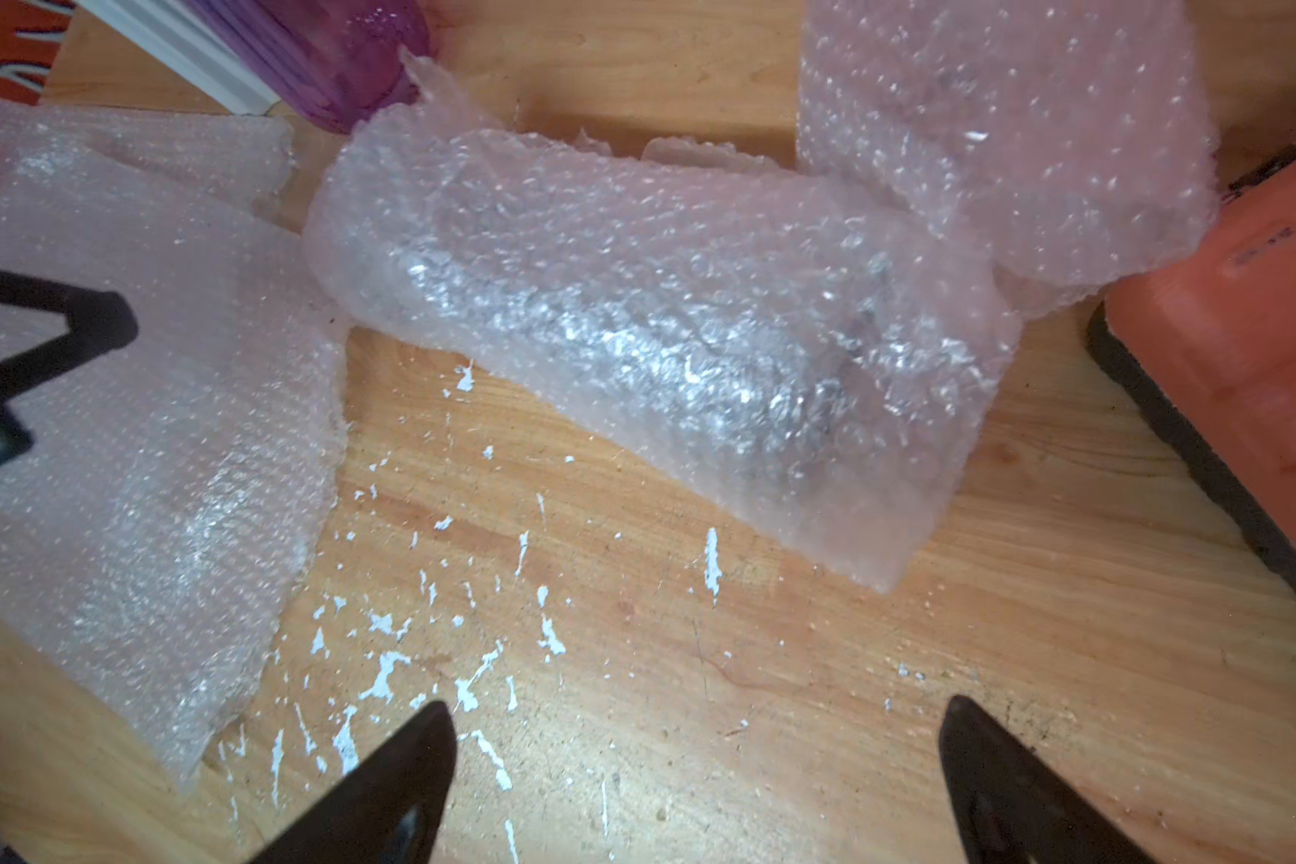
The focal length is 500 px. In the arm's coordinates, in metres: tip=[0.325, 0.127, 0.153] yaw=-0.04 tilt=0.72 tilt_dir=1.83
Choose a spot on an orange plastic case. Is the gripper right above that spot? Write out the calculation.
Orange plastic case: at (1281, 388)
Where the gripper would land: (782, 630)
Offset right in the picture ≈ 0.159 m
Offset up in the picture ≈ 0.077 m
Picture right, in the arm's axes = (cos(yaw), sin(yaw)) = (cos(-0.04), sin(-0.04)) = (0.999, -0.040)
Picture up, in the arm's axes = (-sin(yaw), cos(yaw)) = (0.040, 0.999)
Move = offset right × picture right + offset up × picture up = 0.159 × (0.999, -0.040) + 0.077 × (0.040, 0.999) = (0.162, 0.071) m
Target = tip + move = (0.325, 0.127) + (0.162, 0.071) = (0.487, 0.198) m
Distance to move = √(0.162² + 0.071²) = 0.177 m
Lined up (within 0.02 m)? 0.177 ≥ 0.02, so no
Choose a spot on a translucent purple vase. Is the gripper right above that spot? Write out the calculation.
Translucent purple vase: at (338, 56)
Where the gripper would land: (782, 630)
Offset right in the picture ≈ -0.267 m
Offset up in the picture ≈ 0.319 m
Picture right, in the arm's axes = (cos(yaw), sin(yaw)) = (cos(-0.04), sin(-0.04)) = (0.999, -0.040)
Picture up, in the arm's axes = (-sin(yaw), cos(yaw)) = (0.040, 0.999)
Move = offset right × picture right + offset up × picture up = -0.267 × (0.999, -0.040) + 0.319 × (0.040, 0.999) = (-0.254, 0.329) m
Target = tip + move = (0.325, 0.127) + (-0.254, 0.329) = (0.071, 0.456) m
Distance to move = √((-0.254)² + 0.329²) = 0.416 m
Lined up (within 0.02 m)? 0.416 ≥ 0.02, so no
